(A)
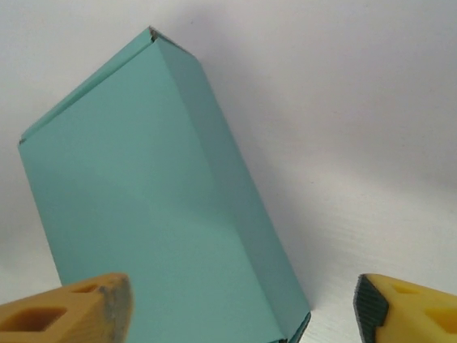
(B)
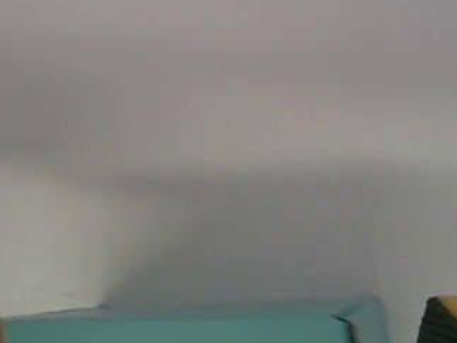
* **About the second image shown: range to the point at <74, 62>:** 0.34 m
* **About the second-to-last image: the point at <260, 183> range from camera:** 0.17 m
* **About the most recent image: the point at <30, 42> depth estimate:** 0.36 m
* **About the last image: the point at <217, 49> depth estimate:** 0.31 m
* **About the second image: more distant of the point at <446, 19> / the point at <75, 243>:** the point at <75, 243>
